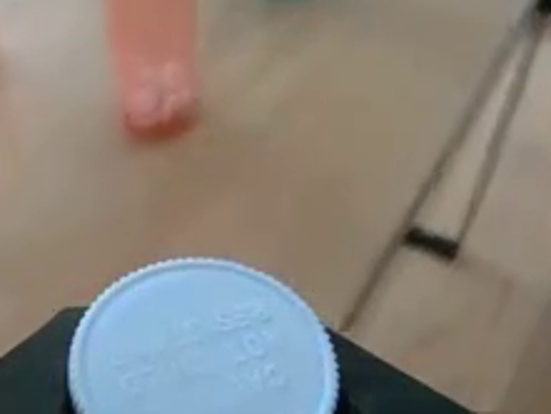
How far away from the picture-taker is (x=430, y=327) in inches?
14.11

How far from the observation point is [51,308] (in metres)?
0.18

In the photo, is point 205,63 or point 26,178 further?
point 205,63

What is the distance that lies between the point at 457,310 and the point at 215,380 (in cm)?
29.9

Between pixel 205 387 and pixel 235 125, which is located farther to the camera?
pixel 235 125

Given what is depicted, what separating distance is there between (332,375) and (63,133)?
0.502ft

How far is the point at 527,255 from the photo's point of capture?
38.7cm

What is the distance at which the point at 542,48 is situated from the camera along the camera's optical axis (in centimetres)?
48.6

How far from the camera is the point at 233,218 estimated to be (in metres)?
0.20

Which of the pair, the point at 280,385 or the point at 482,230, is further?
the point at 482,230

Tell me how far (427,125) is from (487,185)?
0.20 metres

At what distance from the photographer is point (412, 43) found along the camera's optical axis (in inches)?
9.68

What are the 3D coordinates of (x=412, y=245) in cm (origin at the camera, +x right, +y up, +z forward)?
(6.0, -1.8, 38.8)

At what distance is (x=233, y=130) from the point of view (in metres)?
0.22

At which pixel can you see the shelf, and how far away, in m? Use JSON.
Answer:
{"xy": [16, 178], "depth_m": 0.205}

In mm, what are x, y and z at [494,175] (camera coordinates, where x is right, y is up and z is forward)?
(104, 15, 419)

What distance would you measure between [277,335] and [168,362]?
0.038 ft

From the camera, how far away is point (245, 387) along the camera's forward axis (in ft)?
0.26
